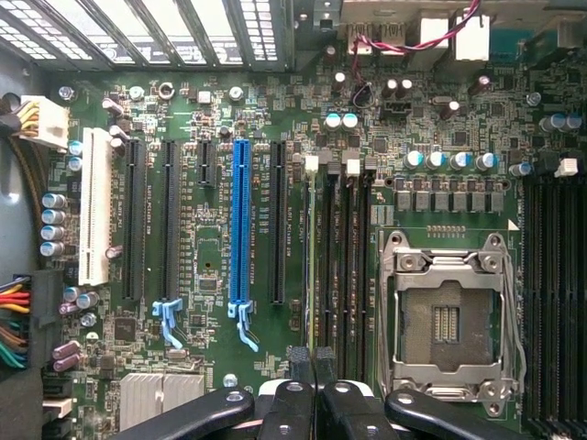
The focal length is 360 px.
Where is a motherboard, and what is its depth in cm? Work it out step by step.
Position in the image: (263, 215)
Edges: (47, 252), (527, 242)
Size in pixels = √((527 - 47)² + (252 - 242)²) = 480 px
True size ≈ 27.3 cm
Distance from the camera = focal length × true size / size in pixels = 360 × 27.3 / 480 = 20.5 cm
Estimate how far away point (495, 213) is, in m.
0.206
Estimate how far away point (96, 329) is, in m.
0.208
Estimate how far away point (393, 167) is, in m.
0.207
